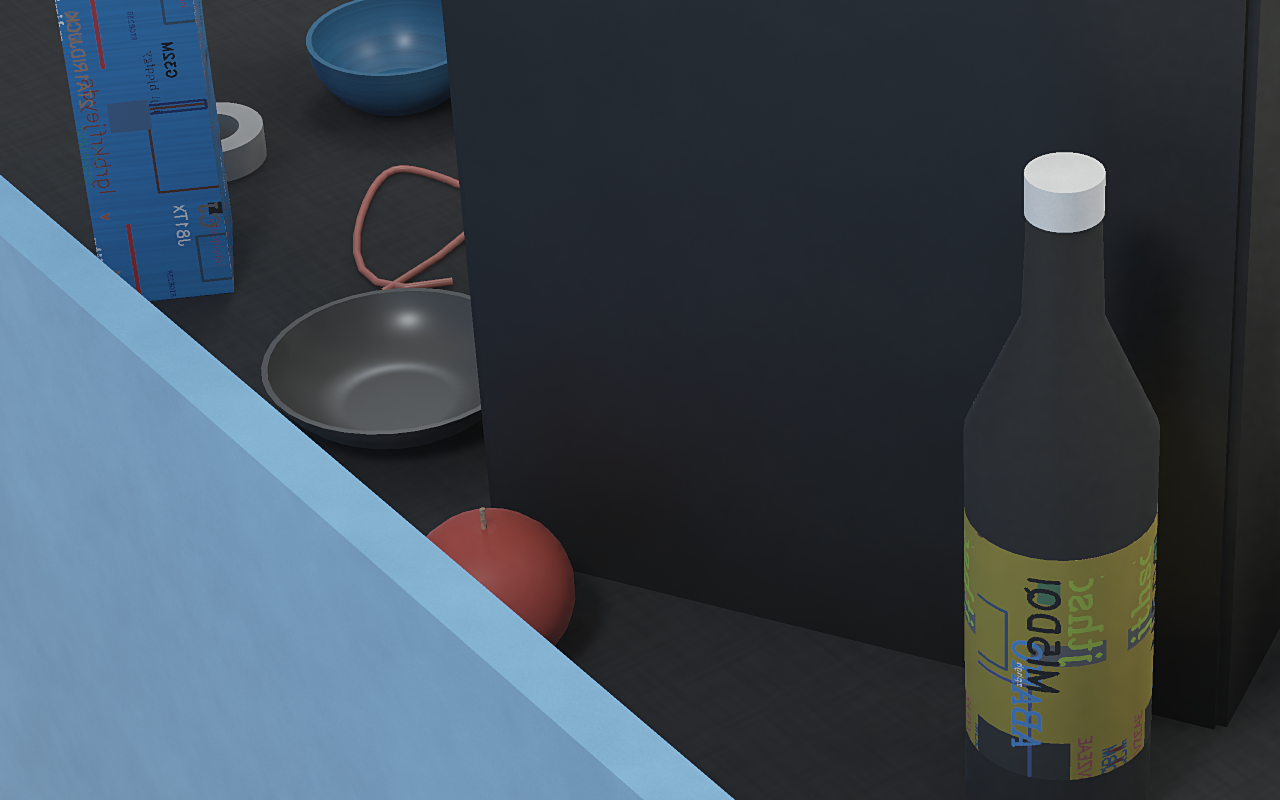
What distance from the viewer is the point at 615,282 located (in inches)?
59.87

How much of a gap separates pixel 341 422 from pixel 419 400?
0.134 ft

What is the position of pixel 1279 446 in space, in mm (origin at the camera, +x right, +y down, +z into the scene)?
(270, 20, 1488)

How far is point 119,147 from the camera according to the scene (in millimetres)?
1789

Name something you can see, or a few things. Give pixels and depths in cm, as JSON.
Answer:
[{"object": "bowl", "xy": [379, 368], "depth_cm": 176.9}]

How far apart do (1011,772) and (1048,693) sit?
0.156ft

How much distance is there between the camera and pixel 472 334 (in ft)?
5.797

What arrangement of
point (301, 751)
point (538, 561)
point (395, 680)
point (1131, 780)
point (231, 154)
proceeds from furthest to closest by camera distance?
1. point (231, 154)
2. point (538, 561)
3. point (1131, 780)
4. point (301, 751)
5. point (395, 680)

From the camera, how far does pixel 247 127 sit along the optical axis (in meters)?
1.952

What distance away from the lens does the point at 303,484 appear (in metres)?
1.136

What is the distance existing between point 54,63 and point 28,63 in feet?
0.051

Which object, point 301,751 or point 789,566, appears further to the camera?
point 789,566

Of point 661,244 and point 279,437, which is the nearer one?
point 279,437

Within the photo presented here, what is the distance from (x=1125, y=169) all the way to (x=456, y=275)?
1.812 ft

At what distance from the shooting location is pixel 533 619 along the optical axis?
152.8 centimetres

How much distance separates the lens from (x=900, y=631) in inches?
61.20

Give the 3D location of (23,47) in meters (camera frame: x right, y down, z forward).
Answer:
(-0.365, -0.209, 2.088)

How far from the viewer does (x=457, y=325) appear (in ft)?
5.815
